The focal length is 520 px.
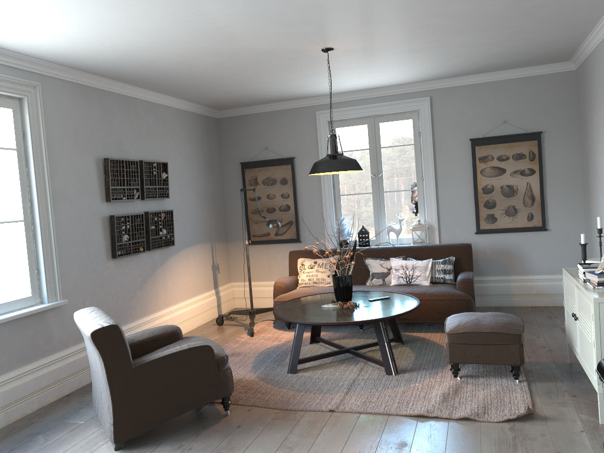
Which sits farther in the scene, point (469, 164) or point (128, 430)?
point (469, 164)

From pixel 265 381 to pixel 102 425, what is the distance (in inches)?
50.6

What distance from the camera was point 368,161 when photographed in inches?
262

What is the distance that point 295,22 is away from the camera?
3793 millimetres

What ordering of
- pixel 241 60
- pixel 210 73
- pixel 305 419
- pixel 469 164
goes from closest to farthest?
pixel 305 419 → pixel 241 60 → pixel 210 73 → pixel 469 164

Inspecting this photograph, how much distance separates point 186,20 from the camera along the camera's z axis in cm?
357

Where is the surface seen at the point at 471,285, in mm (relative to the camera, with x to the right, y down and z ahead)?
(1693, 620, 5221)

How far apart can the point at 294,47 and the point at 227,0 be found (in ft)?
3.95

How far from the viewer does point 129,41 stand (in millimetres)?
3932

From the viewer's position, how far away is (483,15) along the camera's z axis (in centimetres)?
396

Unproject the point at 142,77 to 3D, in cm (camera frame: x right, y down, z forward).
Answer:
(-154, -140, 503)

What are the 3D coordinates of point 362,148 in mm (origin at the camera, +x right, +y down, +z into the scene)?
(772, -955, 6681)

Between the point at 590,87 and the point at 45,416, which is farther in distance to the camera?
the point at 590,87

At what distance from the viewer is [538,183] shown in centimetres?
598

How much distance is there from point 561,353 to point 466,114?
301cm

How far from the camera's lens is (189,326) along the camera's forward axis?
20.2 feet

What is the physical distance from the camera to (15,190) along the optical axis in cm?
424

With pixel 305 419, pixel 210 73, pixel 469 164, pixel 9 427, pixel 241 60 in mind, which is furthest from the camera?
pixel 469 164

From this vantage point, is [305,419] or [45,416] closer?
[305,419]

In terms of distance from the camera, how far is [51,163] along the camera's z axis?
4.36 meters

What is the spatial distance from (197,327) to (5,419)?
2.74 m

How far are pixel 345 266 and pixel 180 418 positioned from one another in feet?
6.05

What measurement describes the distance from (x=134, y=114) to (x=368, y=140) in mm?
2855
